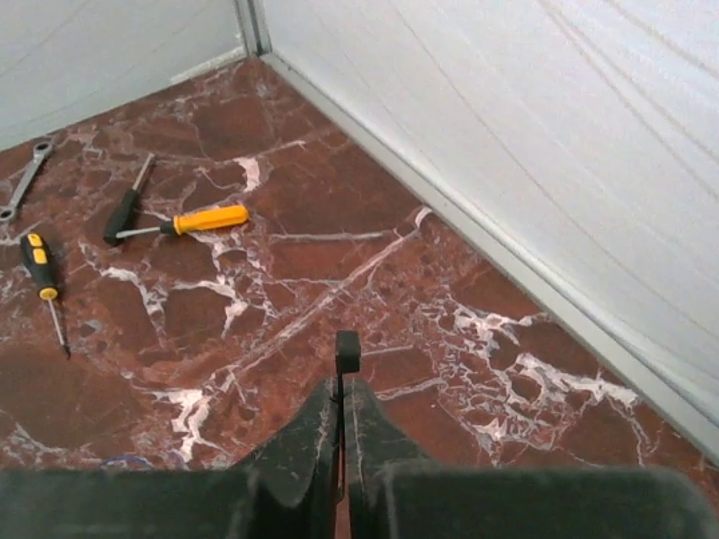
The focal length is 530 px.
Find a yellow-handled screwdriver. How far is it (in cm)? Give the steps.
Location: (217, 218)
Edges: (116, 235), (248, 212)
Size in the image = sqrt((248 - 116)^2 + (235 - 212)^2) = 134 px
Physical size: about 13.4 cm
Depth = focal length * physical size / size in the image = 530 * 13.4 / 134 = 53.0 cm
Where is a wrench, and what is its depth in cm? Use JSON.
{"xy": [6, 213], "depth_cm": 57.1}
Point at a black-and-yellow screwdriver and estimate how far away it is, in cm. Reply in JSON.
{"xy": [36, 252], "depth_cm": 50.2}
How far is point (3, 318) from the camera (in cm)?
48.5
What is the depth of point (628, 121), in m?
0.324
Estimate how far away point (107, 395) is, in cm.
42.8
